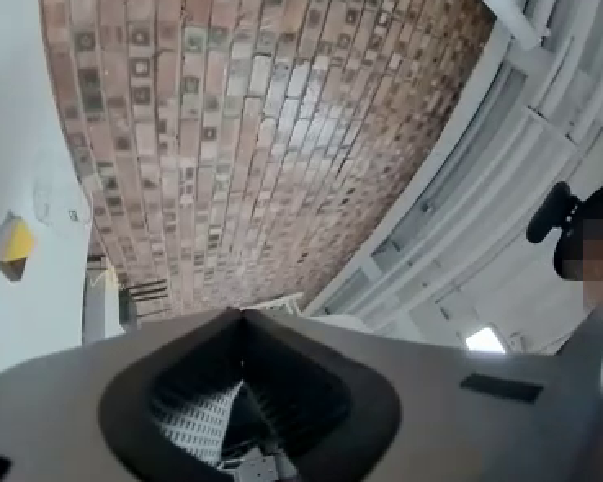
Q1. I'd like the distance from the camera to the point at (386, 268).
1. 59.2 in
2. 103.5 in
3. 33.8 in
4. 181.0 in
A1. 2

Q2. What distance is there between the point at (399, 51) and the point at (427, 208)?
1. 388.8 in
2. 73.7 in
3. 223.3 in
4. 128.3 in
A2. 2

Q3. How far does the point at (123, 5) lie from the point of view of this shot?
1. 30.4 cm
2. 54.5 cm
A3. 1

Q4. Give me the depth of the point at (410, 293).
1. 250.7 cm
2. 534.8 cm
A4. 1

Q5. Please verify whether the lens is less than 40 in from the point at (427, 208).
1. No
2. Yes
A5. 1

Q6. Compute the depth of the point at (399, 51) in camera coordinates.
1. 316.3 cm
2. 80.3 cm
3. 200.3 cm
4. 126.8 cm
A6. 2

